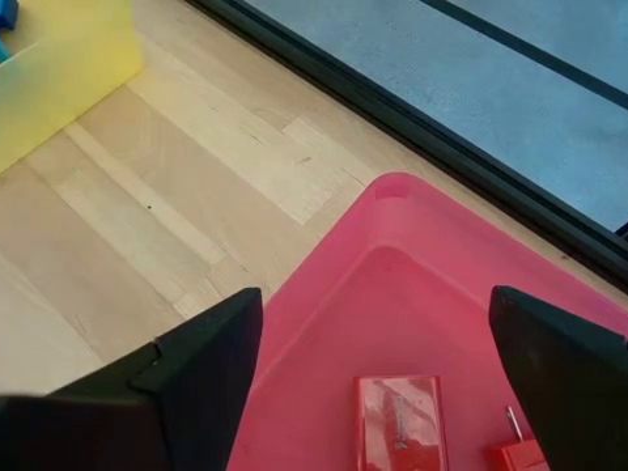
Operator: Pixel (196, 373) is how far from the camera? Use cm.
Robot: Looks like 7.1 centimetres.
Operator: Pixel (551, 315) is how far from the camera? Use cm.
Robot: Looks like 8.3 centimetres.
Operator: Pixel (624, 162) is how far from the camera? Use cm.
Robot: Looks like 128.2 centimetres.
